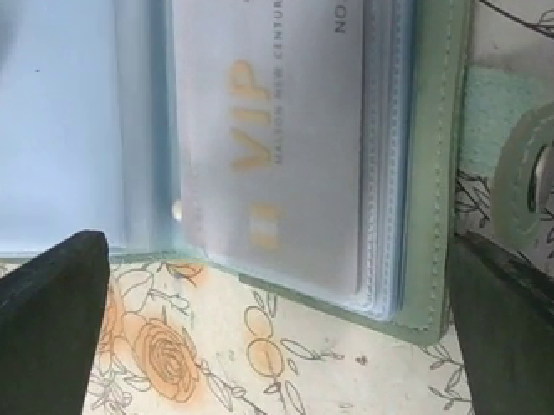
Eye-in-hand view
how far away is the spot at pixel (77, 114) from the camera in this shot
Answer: Estimated at 18.0 centimetres.
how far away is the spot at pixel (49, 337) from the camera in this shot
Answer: Estimated at 11.4 centimetres.
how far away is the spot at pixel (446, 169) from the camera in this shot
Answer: Estimated at 14.3 centimetres.
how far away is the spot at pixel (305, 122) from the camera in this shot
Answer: Estimated at 15.6 centimetres.
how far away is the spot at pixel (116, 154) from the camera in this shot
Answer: Estimated at 18.3 centimetres.
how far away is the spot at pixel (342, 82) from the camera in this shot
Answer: Estimated at 14.7 centimetres.
